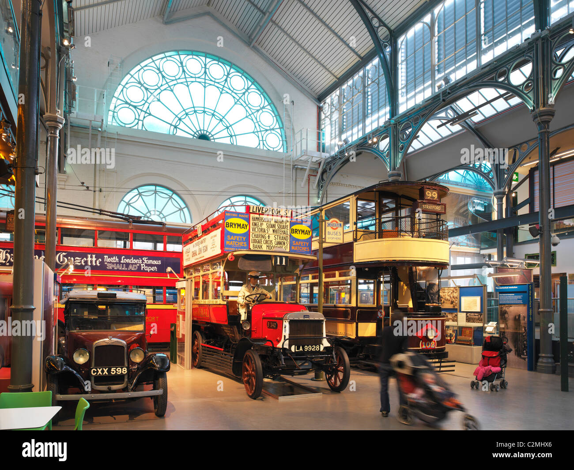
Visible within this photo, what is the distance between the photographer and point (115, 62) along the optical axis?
76.1 ft

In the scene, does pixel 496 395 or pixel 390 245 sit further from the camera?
pixel 390 245

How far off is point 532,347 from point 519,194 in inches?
571

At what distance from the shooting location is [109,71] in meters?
23.0

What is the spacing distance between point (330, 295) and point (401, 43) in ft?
44.1

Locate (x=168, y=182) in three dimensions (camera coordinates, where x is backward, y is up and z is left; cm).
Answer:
(-2405, 268, 605)

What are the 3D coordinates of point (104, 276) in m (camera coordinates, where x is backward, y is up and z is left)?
(-15.40, -1.37, 5.95)

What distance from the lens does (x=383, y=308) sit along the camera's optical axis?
12812 mm

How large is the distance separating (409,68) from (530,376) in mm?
14880

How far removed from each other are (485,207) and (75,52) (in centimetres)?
2379

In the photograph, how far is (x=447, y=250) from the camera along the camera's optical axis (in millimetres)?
12453

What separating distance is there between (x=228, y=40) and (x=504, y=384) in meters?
23.2

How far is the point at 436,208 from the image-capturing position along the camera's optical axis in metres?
12.7

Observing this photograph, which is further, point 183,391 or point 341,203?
point 341,203

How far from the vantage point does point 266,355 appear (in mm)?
9352

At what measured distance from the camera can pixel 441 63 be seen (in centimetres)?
1975

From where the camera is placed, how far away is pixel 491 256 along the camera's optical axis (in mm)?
26109

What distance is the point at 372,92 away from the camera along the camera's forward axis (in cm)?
2436

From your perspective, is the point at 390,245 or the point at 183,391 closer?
the point at 183,391

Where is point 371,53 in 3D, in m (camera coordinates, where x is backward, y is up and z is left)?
(-24.03, 9.25, -4.33)

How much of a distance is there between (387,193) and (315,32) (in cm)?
1494
